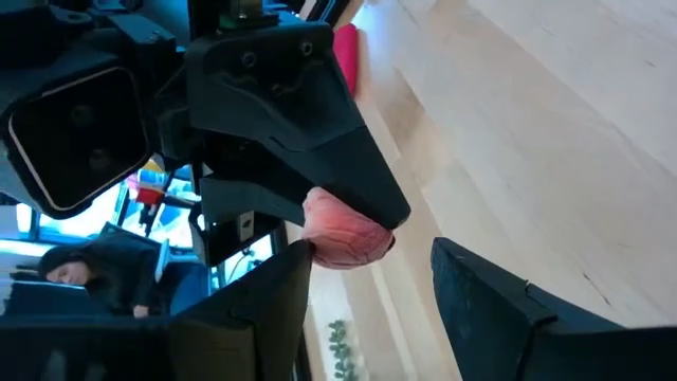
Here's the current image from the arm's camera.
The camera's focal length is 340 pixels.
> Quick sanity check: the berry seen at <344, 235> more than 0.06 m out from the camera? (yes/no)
yes
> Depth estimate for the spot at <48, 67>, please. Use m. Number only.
0.107
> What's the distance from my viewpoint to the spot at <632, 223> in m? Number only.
0.194
